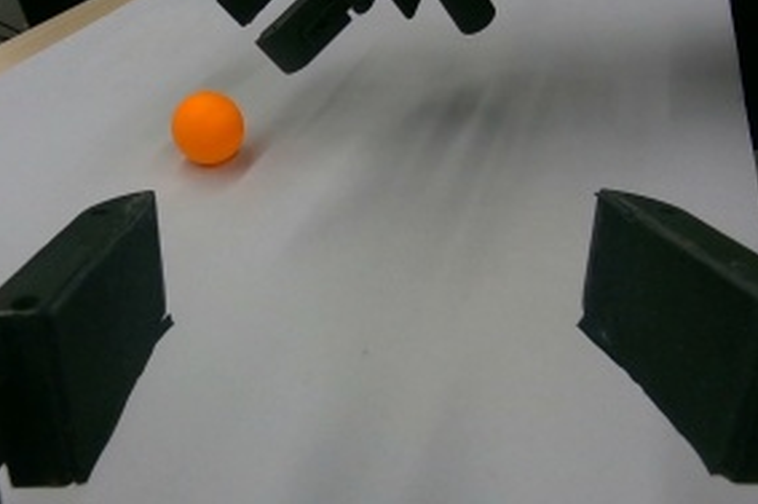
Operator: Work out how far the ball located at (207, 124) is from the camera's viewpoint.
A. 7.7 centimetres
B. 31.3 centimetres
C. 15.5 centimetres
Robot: B
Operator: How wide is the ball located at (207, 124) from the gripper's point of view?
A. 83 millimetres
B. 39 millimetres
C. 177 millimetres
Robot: B
